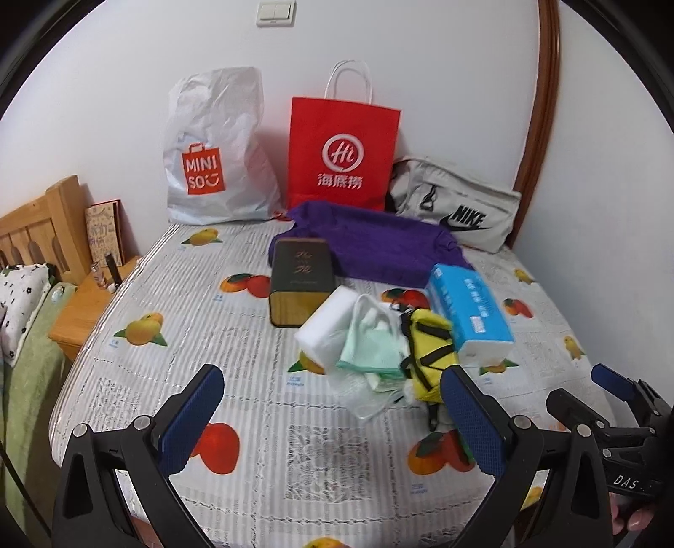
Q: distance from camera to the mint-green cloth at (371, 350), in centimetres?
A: Its depth is about 26.0 centimetres.
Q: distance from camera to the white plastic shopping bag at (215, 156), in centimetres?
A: Its depth is about 38.8 centimetres.
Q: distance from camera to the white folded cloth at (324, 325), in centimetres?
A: Its depth is about 26.4 centimetres.
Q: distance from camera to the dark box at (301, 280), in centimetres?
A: Its depth is about 30.3 centimetres.
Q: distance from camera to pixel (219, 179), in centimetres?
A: Its depth is about 42.2 centimetres.
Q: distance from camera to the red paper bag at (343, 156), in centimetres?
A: Its depth is about 49.7 centimetres.
